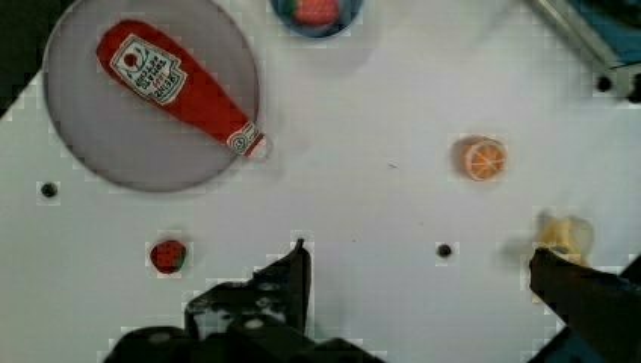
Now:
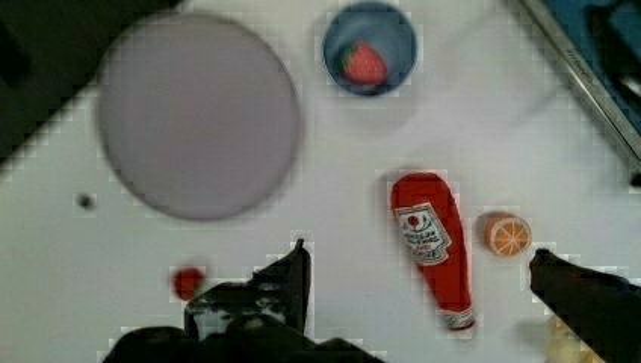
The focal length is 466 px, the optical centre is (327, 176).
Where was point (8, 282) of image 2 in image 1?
out of view
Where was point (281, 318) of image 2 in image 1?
on the gripper
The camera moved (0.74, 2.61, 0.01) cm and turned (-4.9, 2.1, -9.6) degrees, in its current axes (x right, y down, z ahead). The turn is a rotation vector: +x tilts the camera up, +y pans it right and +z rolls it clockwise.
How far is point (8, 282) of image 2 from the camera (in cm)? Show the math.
Same point in image 1: out of view, so can't triangulate
Depth ≈ 55.4 cm
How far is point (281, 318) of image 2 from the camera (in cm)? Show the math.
Same point in image 1: it moves with the camera, so can't triangulate
Depth ≈ 10.9 cm
